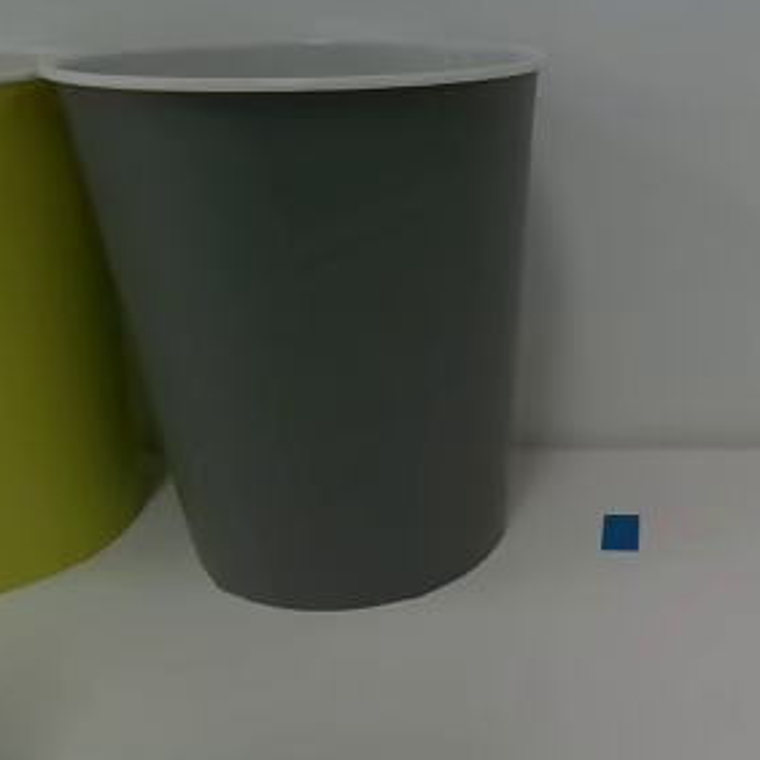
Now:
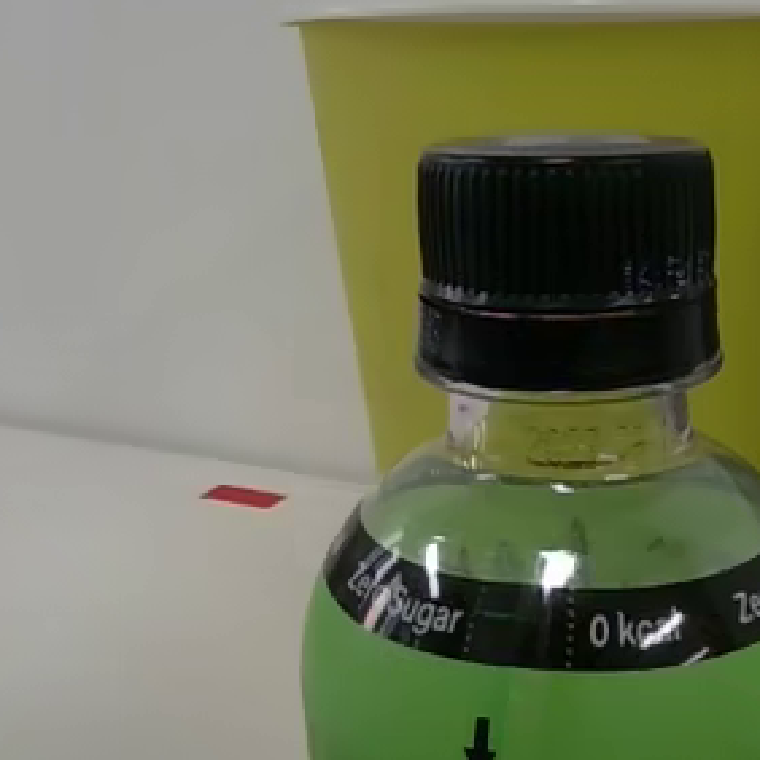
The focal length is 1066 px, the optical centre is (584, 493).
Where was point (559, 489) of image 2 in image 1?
out of view
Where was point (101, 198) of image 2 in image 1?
out of view
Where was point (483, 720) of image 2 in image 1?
out of view
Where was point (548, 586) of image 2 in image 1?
out of view
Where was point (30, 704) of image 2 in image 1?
out of view
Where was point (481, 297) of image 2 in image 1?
out of view
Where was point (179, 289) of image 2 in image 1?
out of view
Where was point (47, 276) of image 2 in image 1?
out of view
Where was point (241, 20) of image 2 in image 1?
out of view
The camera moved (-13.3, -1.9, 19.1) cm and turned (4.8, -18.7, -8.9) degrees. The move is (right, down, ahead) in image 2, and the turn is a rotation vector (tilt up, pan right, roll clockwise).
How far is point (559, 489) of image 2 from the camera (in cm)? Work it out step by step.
In image 1: out of view, so can't triangulate
Estimated depth ≈ 10.4 cm
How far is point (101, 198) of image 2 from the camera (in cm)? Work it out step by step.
In image 1: out of view, so can't triangulate
Estimated depth ≈ 58.3 cm
